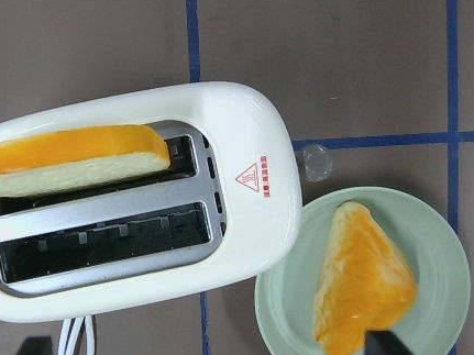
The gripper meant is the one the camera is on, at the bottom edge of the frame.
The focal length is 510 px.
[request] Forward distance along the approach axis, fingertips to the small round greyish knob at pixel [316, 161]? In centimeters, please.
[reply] approximately 31.6 centimeters
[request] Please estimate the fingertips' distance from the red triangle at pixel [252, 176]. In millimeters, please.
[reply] approximately 161 millimeters
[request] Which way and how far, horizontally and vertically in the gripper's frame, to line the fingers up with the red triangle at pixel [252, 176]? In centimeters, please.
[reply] right by 3.9 centimeters; up by 3.4 centimeters
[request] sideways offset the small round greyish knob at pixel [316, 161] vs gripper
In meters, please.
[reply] right by 0.125 meters
